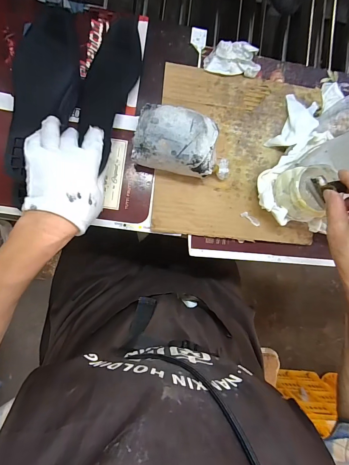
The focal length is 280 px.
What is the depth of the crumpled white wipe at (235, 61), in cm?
42.2
